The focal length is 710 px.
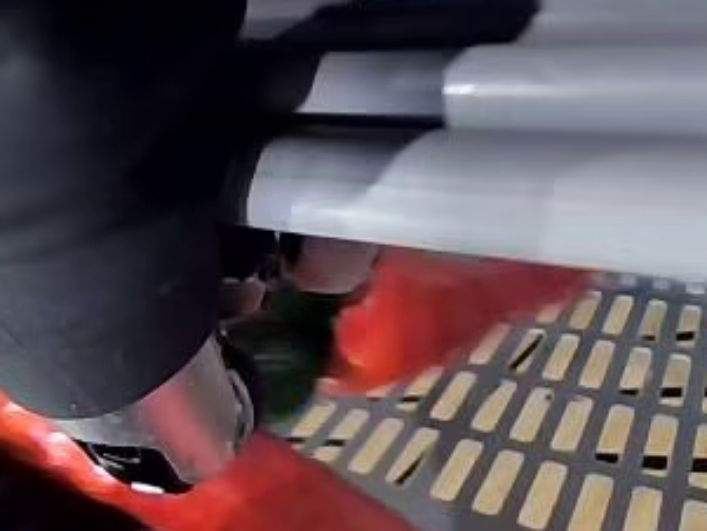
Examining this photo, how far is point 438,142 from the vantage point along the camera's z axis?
6.5cm

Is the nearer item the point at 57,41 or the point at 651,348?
the point at 57,41

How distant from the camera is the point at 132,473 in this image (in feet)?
0.330

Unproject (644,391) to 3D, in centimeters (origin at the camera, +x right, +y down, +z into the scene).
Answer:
(11.9, 5.4, 31.4)

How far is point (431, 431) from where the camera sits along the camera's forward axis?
0.292 meters

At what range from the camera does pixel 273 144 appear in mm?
72

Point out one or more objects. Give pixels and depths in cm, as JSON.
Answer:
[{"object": "carrot", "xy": [313, 525], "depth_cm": 18.1}, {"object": "handle", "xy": [630, 137], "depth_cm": 5.9}]

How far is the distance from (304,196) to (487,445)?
0.238 metres

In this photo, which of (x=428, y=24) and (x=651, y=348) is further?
(x=651, y=348)

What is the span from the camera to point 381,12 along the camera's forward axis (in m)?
0.073

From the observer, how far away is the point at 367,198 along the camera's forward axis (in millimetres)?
67

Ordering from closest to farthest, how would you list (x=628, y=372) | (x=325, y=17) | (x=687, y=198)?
1. (x=687, y=198)
2. (x=325, y=17)
3. (x=628, y=372)

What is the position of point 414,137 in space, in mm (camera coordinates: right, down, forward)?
(5, -11, 67)

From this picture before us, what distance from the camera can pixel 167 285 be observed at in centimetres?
7.4

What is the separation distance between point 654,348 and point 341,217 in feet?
0.987

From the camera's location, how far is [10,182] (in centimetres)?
5.8

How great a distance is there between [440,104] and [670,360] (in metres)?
0.298
